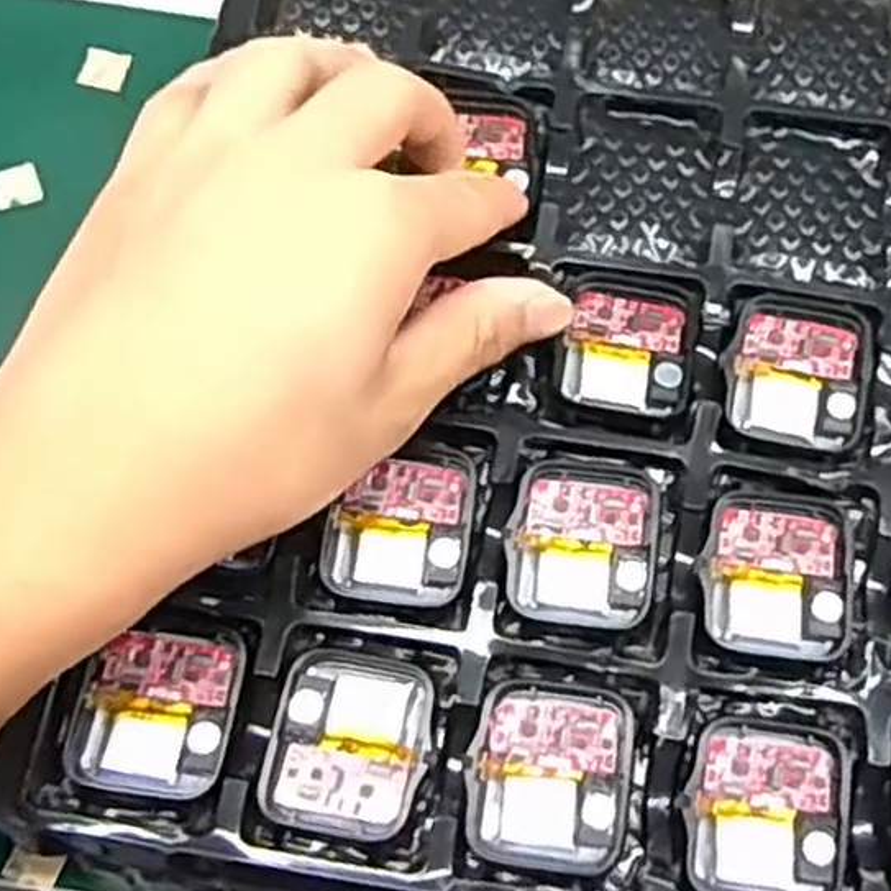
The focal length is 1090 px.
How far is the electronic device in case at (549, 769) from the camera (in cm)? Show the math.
Opposite edges: (549, 689), (549, 873)
Actual size ≈ 4.3 cm
Size in pixels = 873 - 689 = 184 px
Depth = focal length · actual size / size in pixels = 1090 · 4.3 / 184 = 25.5 cm
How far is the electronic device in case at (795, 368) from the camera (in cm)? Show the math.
Opposite edges: (795, 306), (795, 449)
Actual size ≈ 3.9 cm
Size in pixels = 449 - 306 = 143 px
Depth = focal length · actual size / size in pixels = 1090 · 3.9 / 143 = 29.7 cm
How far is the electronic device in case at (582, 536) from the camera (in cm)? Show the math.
Opposite edges: (582, 466), (582, 628)
Actual size ≈ 4.2 cm
Size in pixels = 628 - 466 = 162 px
Depth = focal length · actual size / size in pixels = 1090 · 4.2 / 162 = 28.3 cm
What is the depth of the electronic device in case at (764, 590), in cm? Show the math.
Opposite edges: (771, 500), (771, 658)
Actual size ≈ 4.0 cm
Size in pixels = 658 - 500 = 158 px
Depth = focal length · actual size / size in pixels = 1090 · 4.0 / 158 = 27.6 cm
